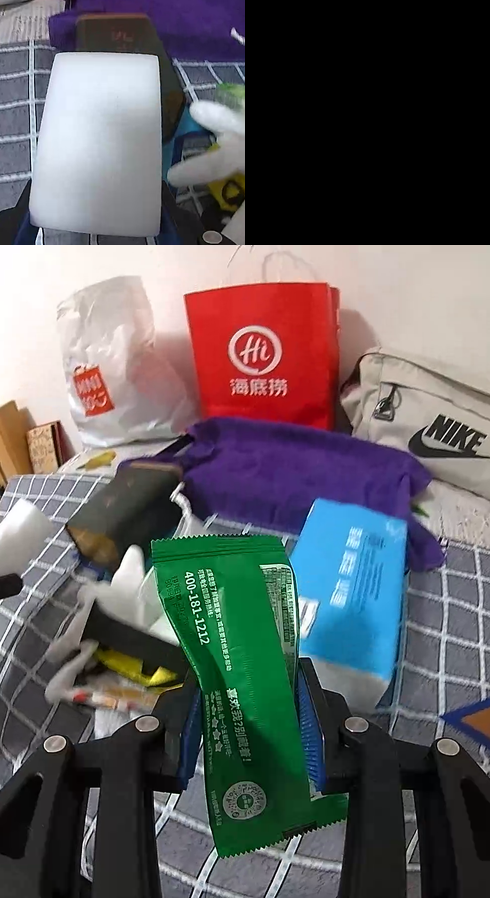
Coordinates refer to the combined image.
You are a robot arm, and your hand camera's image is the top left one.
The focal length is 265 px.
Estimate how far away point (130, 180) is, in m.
0.094
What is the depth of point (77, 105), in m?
0.109
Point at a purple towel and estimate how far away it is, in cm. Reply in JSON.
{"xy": [187, 14], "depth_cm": 37.9}
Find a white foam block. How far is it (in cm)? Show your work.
Position in the image: (101, 139)
Edges: (38, 139), (161, 146)
Size in the image = √((161 - 38)² + (146 - 139)²) = 123 px
Physical size ≈ 4.8 cm
Distance from the camera = focal length · physical size / size in the image = 265 · 4.8 / 123 = 10.3 cm
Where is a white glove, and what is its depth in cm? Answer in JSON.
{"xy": [243, 161], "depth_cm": 14.7}
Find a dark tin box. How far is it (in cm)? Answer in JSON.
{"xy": [123, 34], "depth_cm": 22.9}
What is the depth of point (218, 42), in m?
0.287
